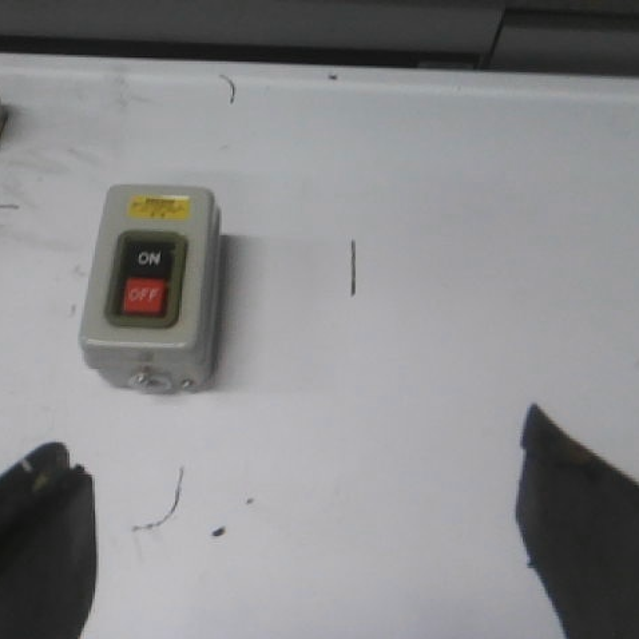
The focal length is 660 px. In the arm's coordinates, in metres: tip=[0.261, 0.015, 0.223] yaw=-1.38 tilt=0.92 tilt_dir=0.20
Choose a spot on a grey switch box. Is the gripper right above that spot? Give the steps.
Grey switch box: pixel (150, 308)
Going straight down, the gripper lands at: (313, 626)
Offset right in the image ≈ -0.070 m
Offset up in the image ≈ 0.127 m
Image right, in the arm's axes = (cos(yaw), sin(yaw)) = (cos(-1.38), sin(-1.38)) = (0.190, -0.982)
Image up, in the arm's axes = (-sin(yaw), cos(yaw)) = (0.982, 0.190)
Move = offset right × image right + offset up × image up = -0.070 × (0.190, -0.982) + 0.127 × (0.982, 0.190) = (0.111, 0.093) m
Target = tip + move = (0.261, 0.015) + (0.111, 0.093) = (0.372, 0.108) m
Distance to move = √(0.111² + 0.093²) = 0.145 m
Lined up (within 0.02 m)? 0.145 ≥ 0.02, so no
